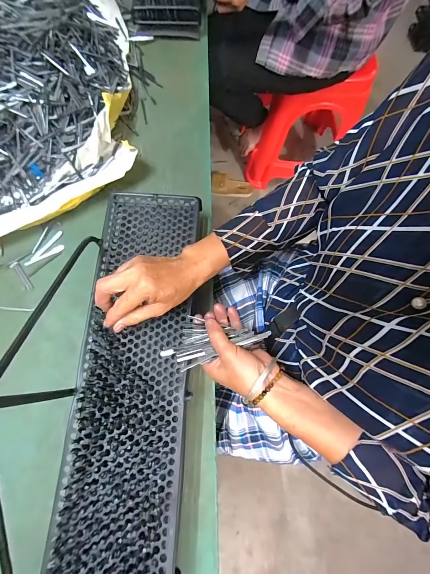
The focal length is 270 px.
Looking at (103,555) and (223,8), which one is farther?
(223,8)

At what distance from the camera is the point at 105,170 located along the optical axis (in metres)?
0.486

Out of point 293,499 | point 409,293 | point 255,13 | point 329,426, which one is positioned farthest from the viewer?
point 293,499

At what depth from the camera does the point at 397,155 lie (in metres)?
0.241

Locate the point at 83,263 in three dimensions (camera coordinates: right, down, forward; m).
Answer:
(-0.228, -0.041, 0.472)

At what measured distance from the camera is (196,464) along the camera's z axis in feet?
1.296

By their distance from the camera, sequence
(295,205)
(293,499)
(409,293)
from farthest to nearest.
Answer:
(293,499) > (295,205) > (409,293)

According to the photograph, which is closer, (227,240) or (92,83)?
(227,240)

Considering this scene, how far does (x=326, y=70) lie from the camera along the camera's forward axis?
735 millimetres

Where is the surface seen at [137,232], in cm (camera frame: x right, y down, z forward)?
(-12.1, -8.5, 42.8)

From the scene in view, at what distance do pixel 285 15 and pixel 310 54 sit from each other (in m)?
0.138

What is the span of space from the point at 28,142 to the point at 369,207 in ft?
1.881

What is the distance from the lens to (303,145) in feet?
4.497

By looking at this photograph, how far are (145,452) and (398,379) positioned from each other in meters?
0.291

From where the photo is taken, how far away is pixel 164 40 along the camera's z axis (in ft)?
2.110

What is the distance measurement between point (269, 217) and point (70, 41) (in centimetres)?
58.4

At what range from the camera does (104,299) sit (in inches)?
12.83

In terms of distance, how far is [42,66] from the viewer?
516 millimetres

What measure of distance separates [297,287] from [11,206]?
20.36 inches

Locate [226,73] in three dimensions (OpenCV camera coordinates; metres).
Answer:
(0.033, -0.622, 0.796)

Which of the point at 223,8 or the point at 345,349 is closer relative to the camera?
the point at 345,349

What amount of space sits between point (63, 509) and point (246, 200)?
46.99 inches

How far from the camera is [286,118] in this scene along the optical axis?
3.284 ft
